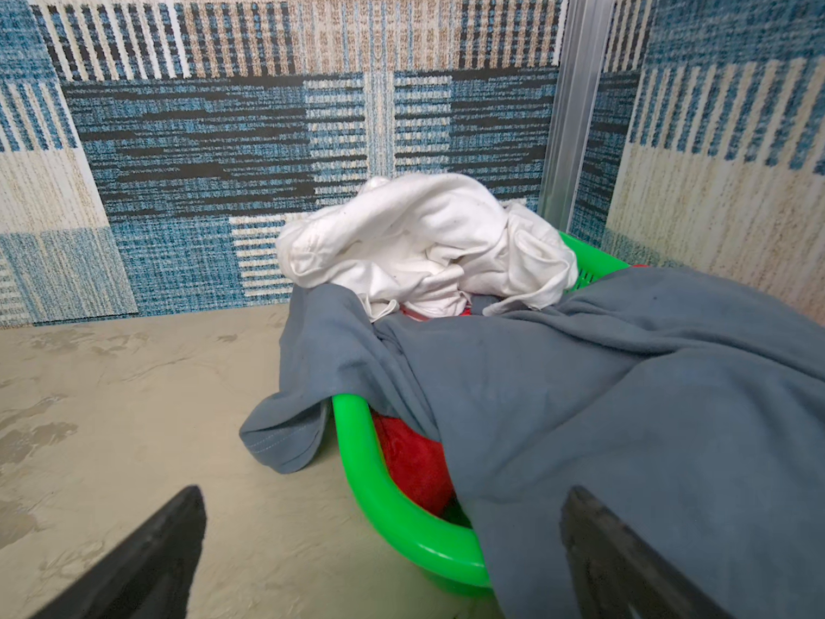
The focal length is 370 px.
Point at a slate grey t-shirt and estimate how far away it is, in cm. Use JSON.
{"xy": [660, 406], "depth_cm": 15.3}
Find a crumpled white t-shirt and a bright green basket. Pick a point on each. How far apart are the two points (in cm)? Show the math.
Crumpled white t-shirt: at (434, 237), depth ≈ 30.5 cm
Bright green basket: at (393, 492), depth ≈ 15.1 cm
Difference in the image plane ≈ 13.1 cm
Depth difference = 30.5 - 15.1 = 15.4 cm
Straight-line distance = sqrt(difference in the image plane^2 + depth difference^2) = sqrt(13.1^2 + 15.4^2) = 20.2 cm
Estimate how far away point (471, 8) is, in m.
0.40
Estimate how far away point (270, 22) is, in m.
0.38
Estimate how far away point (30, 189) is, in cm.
42.3
